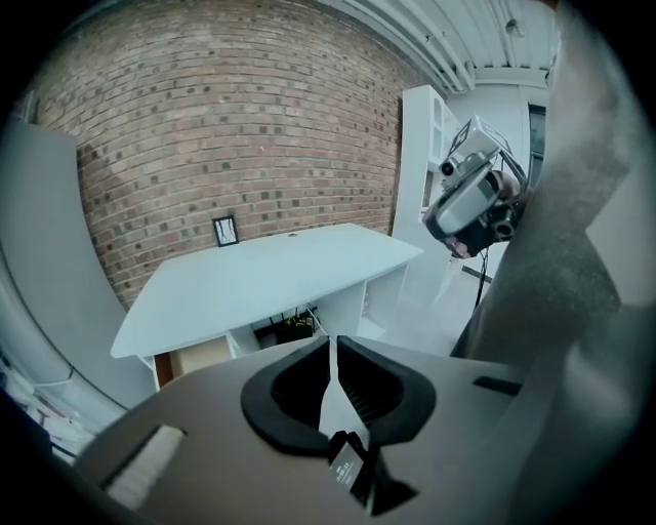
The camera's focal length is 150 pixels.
Question: depth of the spot at pixel [392, 293]
(in cm) Leave out the unit.
Answer: 91.6

Question: how far behind the spot at pixel [275, 312], depth-wise, is the spot at pixel [330, 312]? (in cm) Leave out the unit.
Answer: 62.3

Question: Is it more than 71 cm from the camera to the spot at pixel [423, 234]? Reply YES or NO.
Answer: YES

Question: please estimate depth for the spot at pixel [374, 308]
(in cm) Leave out the unit.
Answer: 109.1

Question: Please tell me the depth of the spot at pixel [305, 293] as seen from the camera. (in cm) Leave out the unit.
Answer: 42.7

Question: Any idea how far the spot at pixel [305, 293] is from the spot at pixel [330, 312]? (in cm) Leave out the unit.
Answer: 61.9

Question: How much distance separates the camera from the spot at pixel [229, 174]? (in cm) Leave out the unit.
Answer: 64.7

